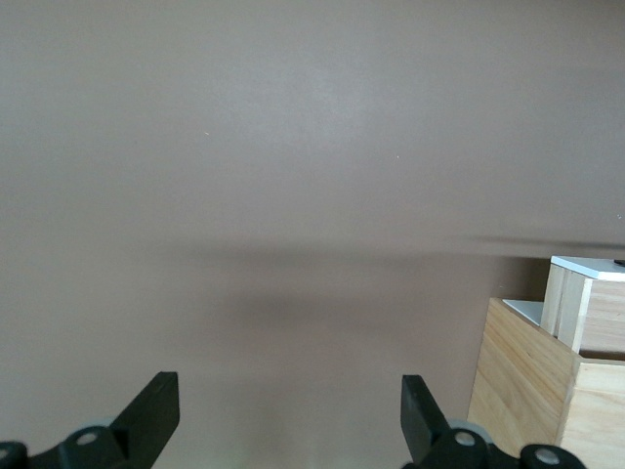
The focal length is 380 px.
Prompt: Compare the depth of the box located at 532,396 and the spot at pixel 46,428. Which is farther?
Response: the spot at pixel 46,428

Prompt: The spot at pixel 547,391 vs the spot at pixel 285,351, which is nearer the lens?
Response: the spot at pixel 547,391

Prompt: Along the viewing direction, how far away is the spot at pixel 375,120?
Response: 21.1 inches

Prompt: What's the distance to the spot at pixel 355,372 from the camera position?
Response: 24.4 inches

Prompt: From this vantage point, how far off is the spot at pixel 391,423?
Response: 25.3 inches

